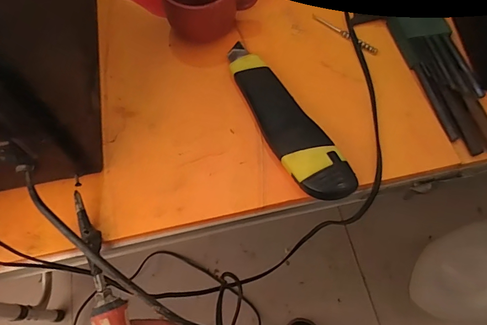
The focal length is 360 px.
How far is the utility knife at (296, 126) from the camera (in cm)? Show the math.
Opposite edges: (227, 53), (347, 196)
Real size parallel to the image plane ≈ 14.8 cm
Size in the image = sqrt((347 - 227)^2 + (196 - 53)^2) = 187 px
Distance = focal length * real size / size in the image = 360 * 14.8 / 187 = 28.5 cm
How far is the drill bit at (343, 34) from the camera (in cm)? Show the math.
Opposite edges: (313, 14), (377, 53)
Real size parallel to the image plane ≈ 6.7 cm
Size in the image = sqrt((377 - 313)^2 + (53 - 14)^2) = 75 px
Distance = focal length * real size / size in the image = 360 * 6.7 / 75 = 32.2 cm
